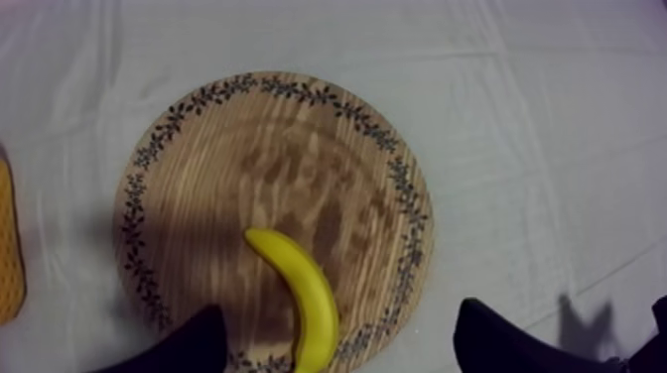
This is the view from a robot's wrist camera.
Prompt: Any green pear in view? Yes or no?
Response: no

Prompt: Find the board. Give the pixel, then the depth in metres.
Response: (169,129), 0.39 m

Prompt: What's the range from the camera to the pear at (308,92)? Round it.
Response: I don't see any pear in this image.

